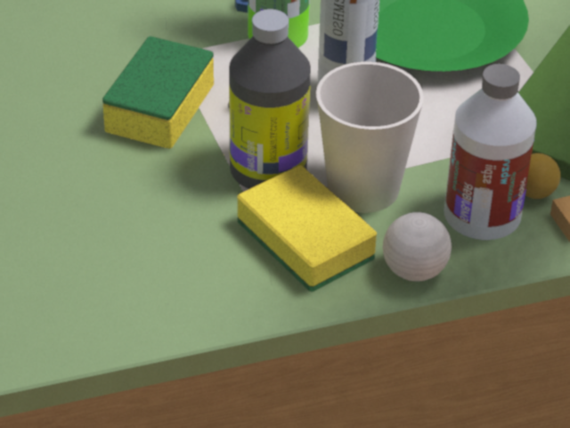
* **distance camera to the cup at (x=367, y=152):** 1.32 meters.
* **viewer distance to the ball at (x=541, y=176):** 1.37 meters.
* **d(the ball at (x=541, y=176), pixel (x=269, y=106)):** 0.25 meters.
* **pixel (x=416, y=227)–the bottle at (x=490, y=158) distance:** 0.08 meters.
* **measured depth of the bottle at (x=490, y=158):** 1.30 meters.
